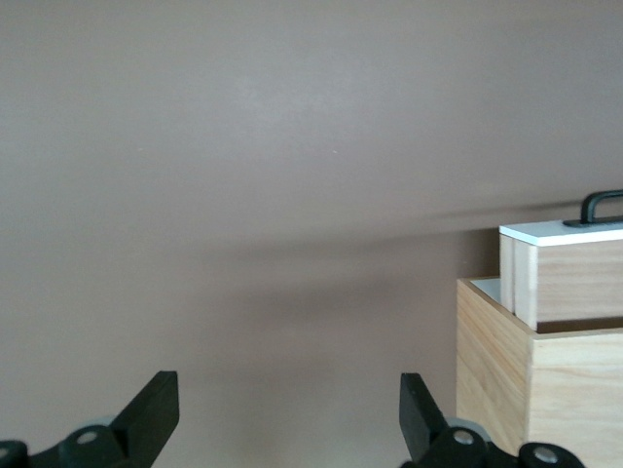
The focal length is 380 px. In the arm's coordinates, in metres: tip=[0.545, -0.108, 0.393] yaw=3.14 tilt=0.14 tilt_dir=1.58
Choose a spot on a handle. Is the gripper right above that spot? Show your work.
Handle: pixel (589, 205)
Spot straight below the gripper: (306, 218)
Offset right in the picture ≈ 0.321 m
Offset up in the picture ≈ 0.032 m
Picture right, in the arm's axes = (cos(yaw), sin(yaw)) = (cos(3.14), sin(3.14)) = (-1.000, 0.002)
Picture up, in the arm's axes = (-sin(yaw), cos(yaw)) = (-0.002, -1.000)
Move = offset right · picture right + offset up · picture up = 0.321 · (-1.000, 0.002) + 0.032 · (-0.002, -1.000) = (-0.321, -0.031) m
Target = tip + move = (0.545, -0.108) + (-0.321, -0.031) = (0.224, -0.139) m
Length of the move = √((-0.321)² + (-0.031)²) = 0.322 m
Lined up (within 0.02 m)? 0.322 ≥ 0.02, so no
